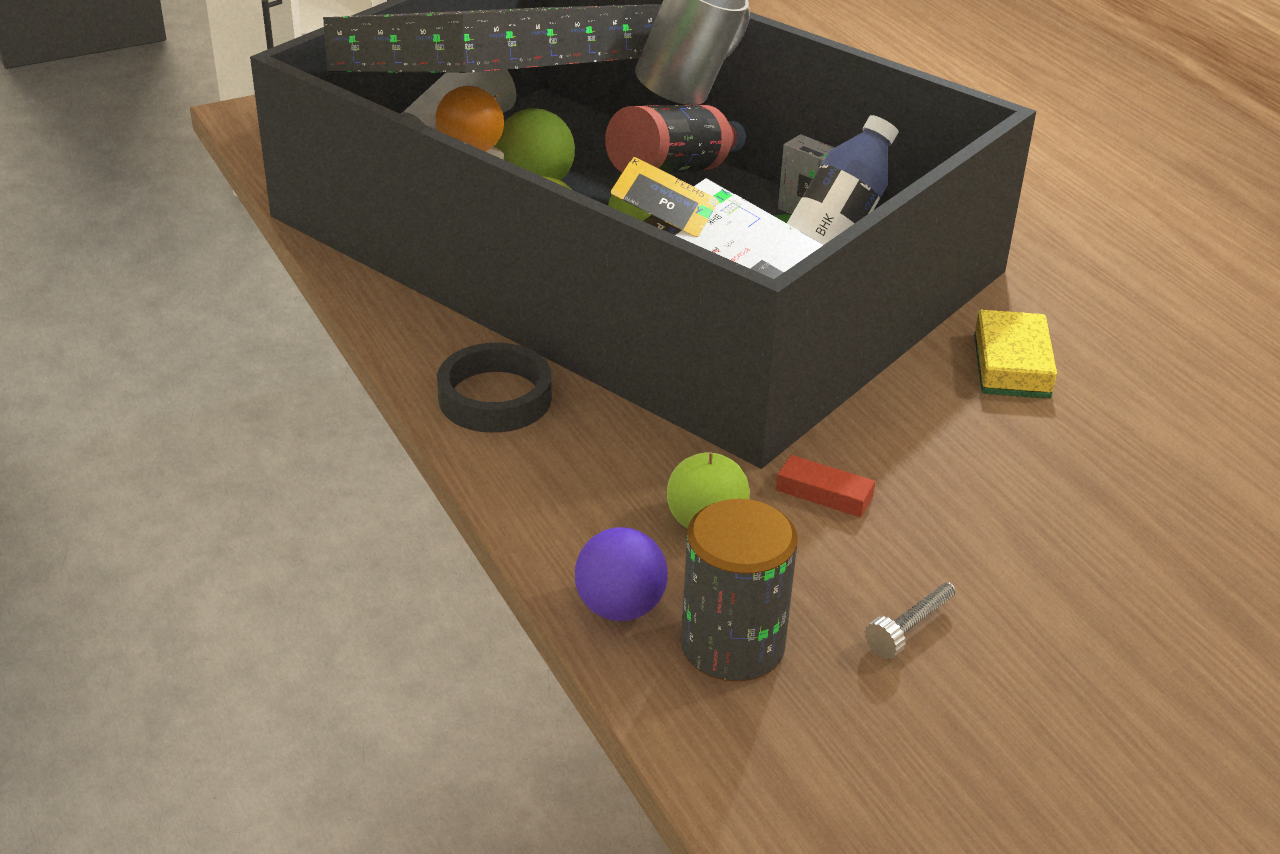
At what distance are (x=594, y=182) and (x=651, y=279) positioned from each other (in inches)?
16.02

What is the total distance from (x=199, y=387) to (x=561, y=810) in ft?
3.385

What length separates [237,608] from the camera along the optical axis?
2.194m

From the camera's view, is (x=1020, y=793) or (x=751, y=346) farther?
(x=751, y=346)

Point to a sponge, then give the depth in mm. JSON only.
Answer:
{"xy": [1014, 354], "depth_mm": 1400}

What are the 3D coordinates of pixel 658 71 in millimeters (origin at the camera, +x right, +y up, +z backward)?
(18, 338, -1543)

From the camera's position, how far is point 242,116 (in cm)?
177.0

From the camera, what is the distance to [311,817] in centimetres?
192.0

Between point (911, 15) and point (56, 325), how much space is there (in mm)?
1522

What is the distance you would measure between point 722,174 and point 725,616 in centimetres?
72.2

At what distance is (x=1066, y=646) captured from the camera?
1.161 m

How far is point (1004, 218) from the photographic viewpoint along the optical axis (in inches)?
59.12

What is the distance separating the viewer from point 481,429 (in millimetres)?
1337

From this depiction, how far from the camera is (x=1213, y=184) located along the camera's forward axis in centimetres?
170.8

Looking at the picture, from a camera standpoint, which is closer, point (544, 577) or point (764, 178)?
point (544, 577)

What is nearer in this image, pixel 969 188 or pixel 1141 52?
pixel 969 188

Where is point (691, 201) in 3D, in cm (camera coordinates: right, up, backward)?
(4.5, 19.9, -142.6)

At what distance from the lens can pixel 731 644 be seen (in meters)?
1.098

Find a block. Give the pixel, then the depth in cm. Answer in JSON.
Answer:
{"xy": [825, 485], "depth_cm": 126.9}
